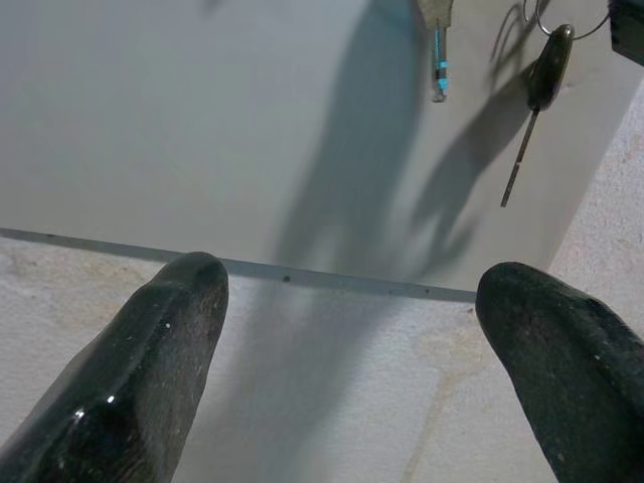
distance camera the point at (274, 263) 21.2 centimeters
Depth of the slim shaft at (523, 146) from the viewer? 20.0 centimeters
Compute the depth of the point at (591, 203) in camera coordinates. 22.6 centimeters
How far back from the lens is the point at (356, 68)? 17.9 centimeters
Tell me whether the point at (386, 50) is closer to the camera than the point at (444, 213). Yes
